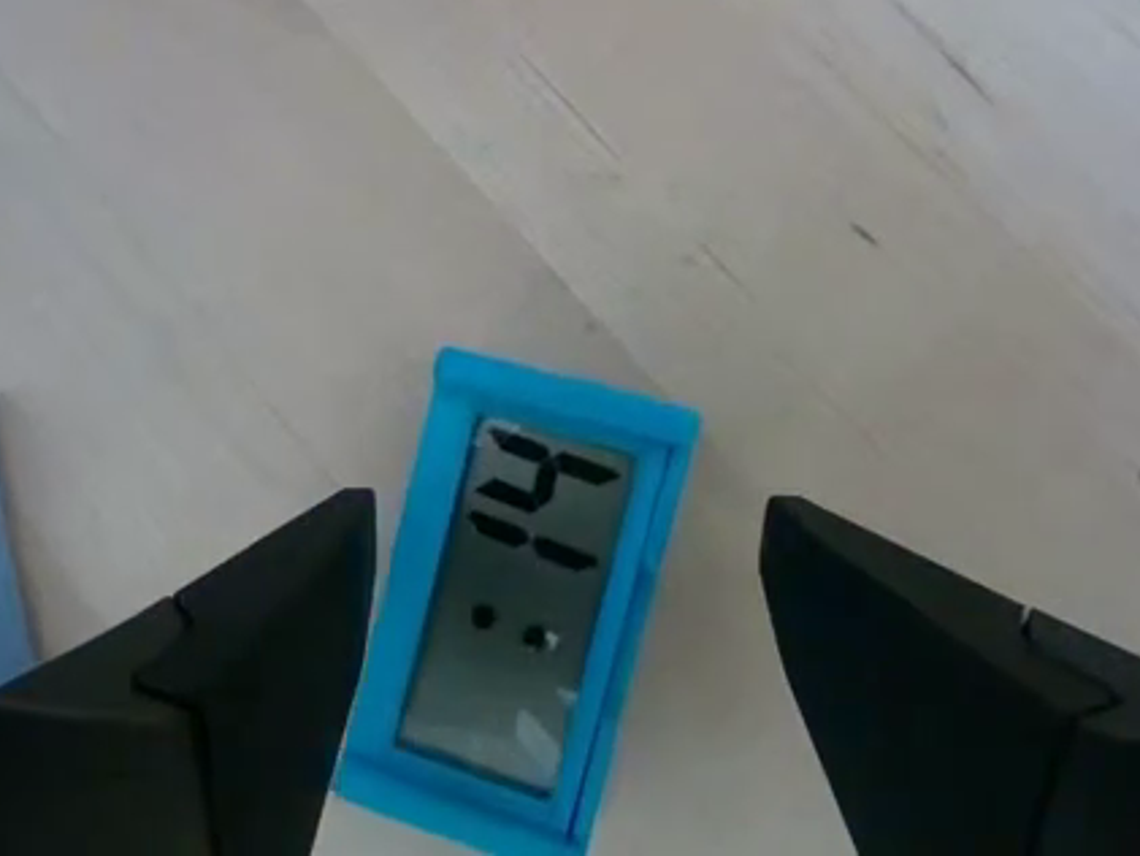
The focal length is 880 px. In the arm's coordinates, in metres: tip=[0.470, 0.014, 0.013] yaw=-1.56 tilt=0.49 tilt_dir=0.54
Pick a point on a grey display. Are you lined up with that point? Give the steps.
Grey display: pixel (545, 486)
Spot straight below the gripper: (572, 526)
Offset right in the picture ~ -0.004 m
Offset up in the picture ~ 0.006 m
Picture right, in the arm's axes = (cos(yaw), sin(yaw)) = (cos(-1.56), sin(-1.56)) = (0.011, -1.000)
Picture up, in the arm's axes = (-sin(yaw), cos(yaw)) = (1.000, 0.011)
Move = offset right * picture right + offset up * picture up = -0.004 * (0.011, -1.000) + 0.006 * (1.000, 0.011) = (0.006, 0.004) m
Goal = tip + move = (0.470, 0.014) + (0.006, 0.004) = (0.476, 0.018) m
Distance to move = sqrt(0.006**2 + 0.004**2) = 0.007 m
Lined up (within 0.02 m)? 0.007 < 0.02, so yes
